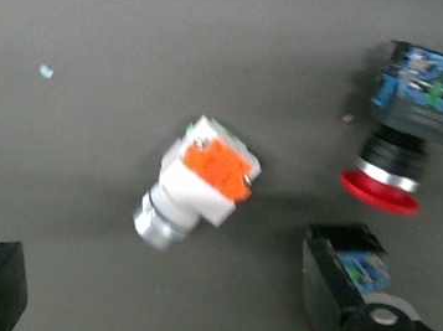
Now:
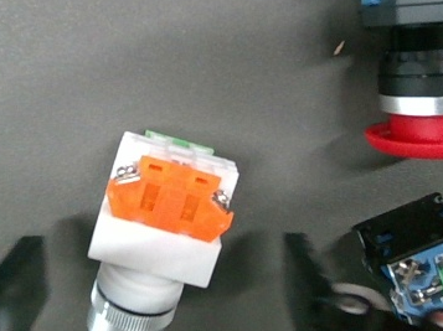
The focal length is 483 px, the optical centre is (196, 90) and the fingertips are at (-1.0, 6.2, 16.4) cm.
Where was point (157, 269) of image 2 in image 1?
[193, 203]
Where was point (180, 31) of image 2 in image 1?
[258, 67]
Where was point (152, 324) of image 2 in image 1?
[174, 234]
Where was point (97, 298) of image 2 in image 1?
[147, 204]
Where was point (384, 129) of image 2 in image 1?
[352, 176]
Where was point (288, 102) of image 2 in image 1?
[303, 136]
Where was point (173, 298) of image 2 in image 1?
[192, 223]
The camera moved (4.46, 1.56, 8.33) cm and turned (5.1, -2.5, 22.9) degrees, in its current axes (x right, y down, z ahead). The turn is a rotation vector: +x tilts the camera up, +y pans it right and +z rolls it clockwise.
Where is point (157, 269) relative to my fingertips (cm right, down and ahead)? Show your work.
Match in image 1: (193, 203)
Lens distortion: small
Without the rotation = (193, 203) rotated by (-5.1, 2.5, -22.9) degrees = (268, 236)
Disparity in x = 268 - 157 = 111 px
Pixels from centre = 268 - 196 = 72 px
Depth = (focal length · move right - pixels from centre · move ahead) / disparity = (483 · 4.46 - 72 · 8.33) / 111 = (2154.18 - 599.76) / 111 = 1554.42 / 111 = 14.0 cm
Right of the camera = (x - centre x) · depth / focal length = (157 - 196) · 14.0 / 483 = -1.1 cm
Down from the camera = (y - centre y) · depth / focal length = (269 - 90) · 14.0 / 483 = 5.2 cm
From the fingertips = (right, down, depth) - fingertips = (-1.1, 5.2, 14.0) - (-1.0, 6.2, 16.4) = (-0.1, -1.0, -2.4) cm
If I closed now, would that point be between the fingertips? maybe
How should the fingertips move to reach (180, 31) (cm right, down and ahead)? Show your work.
Match in image 1: (258, 67)
Lens distortion: small
Without the rotation = (258, 67) rotated by (-5.1, 2.5, -22.9) degrees = (273, 82)
Disparity in x = 273 - 180 = 93 px
Pixels from centre = 273 - 196 = 77 px
Depth = (focal length · move right - pixels from centre · move ahead) / disparity = (483 · 4.46 - 77 · 8.33) / 93 = (2154.18 - 641.41) / 93 = 1512.77 / 93 = 16.3 cm
Right of the camera = (x - centre x) · depth / focal length = (180 - 196) · 16.3 / 483 = -0.5 cm
Down from the camera = (y - centre y) · depth / focal length = (31 - 90) · 16.3 / 483 = -2.0 cm
From the fingertips = (right, down, depth) - fingertips = (-0.5, -2.0, 16.3) - (-1.0, 6.2, 16.4) = (0.5, -8.2, -0.1) cm
If I closed now, would that point be between the fingertips? no
